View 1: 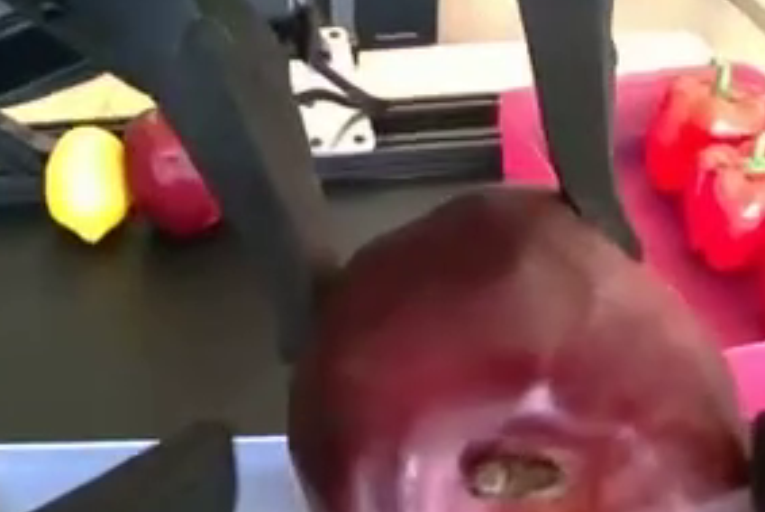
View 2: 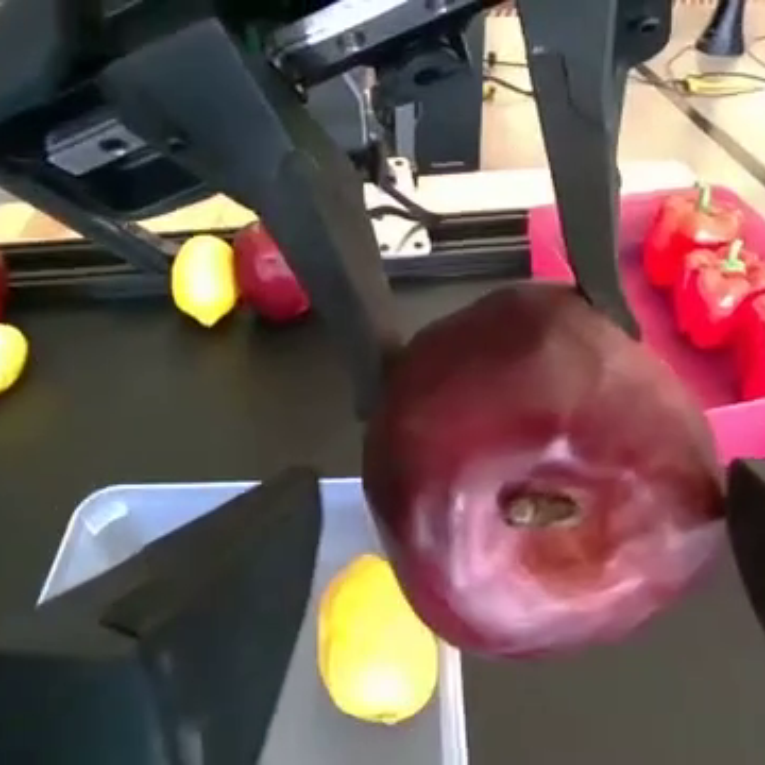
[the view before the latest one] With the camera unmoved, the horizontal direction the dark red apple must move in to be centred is left.
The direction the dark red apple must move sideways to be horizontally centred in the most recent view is left.
